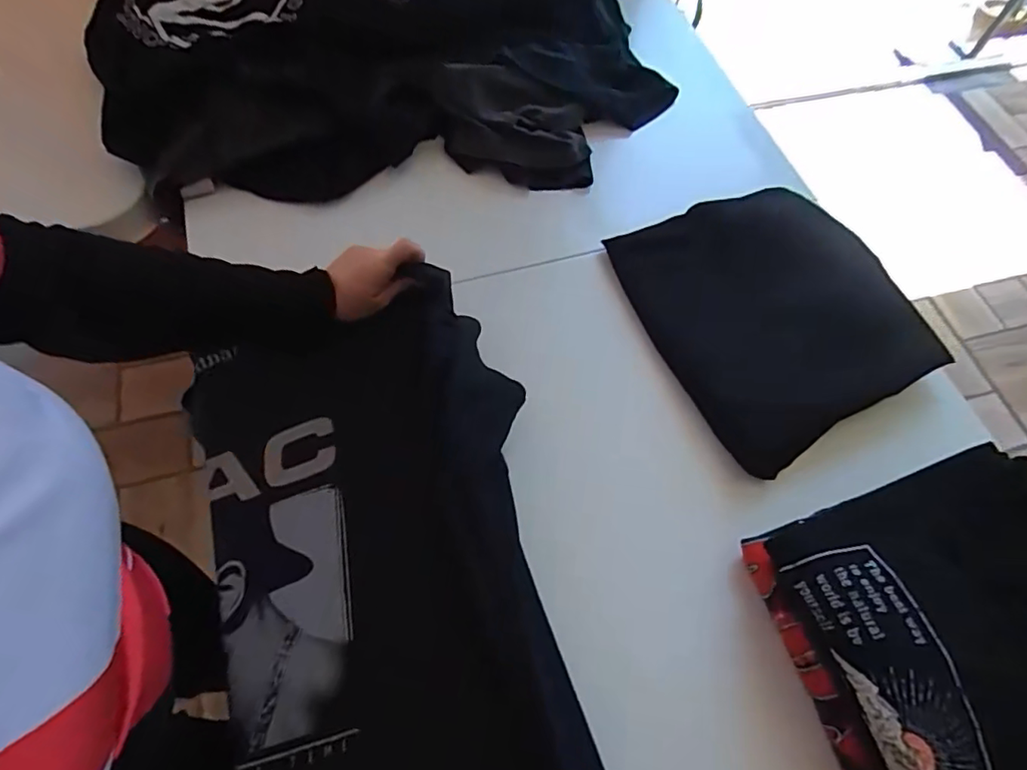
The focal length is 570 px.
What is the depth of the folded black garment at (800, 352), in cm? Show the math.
Endpoints: (617, 236), (774, 478)
Actual size ≈ 30.5 cm
Size in the image = √((774 − 617)² + (478 − 236)²) = 288 px
Distance = focal length × actual size ÷ size in the image = 570 × 30.5 ÷ 288 = 60.4 cm
